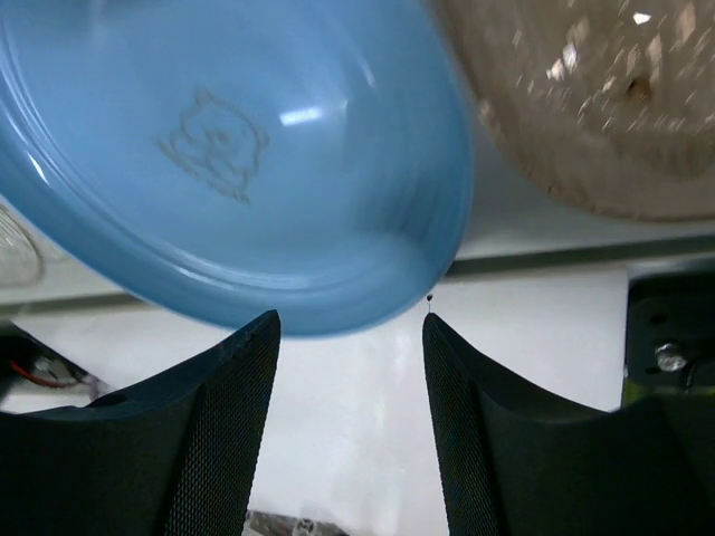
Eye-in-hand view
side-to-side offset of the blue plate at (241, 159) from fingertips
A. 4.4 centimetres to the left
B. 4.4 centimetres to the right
A
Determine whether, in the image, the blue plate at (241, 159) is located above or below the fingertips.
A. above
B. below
A
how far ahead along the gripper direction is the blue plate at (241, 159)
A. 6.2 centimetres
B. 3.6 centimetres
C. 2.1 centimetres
A
